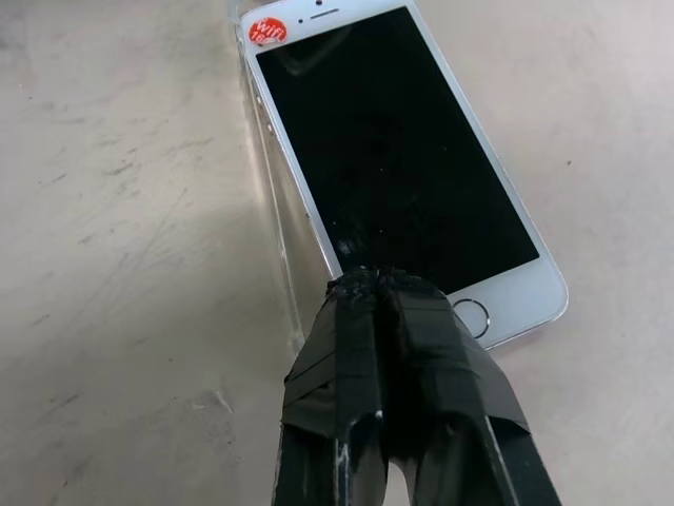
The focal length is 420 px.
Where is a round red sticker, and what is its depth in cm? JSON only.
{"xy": [270, 31], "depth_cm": 12.9}
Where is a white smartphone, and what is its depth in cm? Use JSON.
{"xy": [403, 183], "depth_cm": 11.9}
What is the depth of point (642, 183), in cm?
13.7
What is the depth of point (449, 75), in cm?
13.1
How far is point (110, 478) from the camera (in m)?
0.098
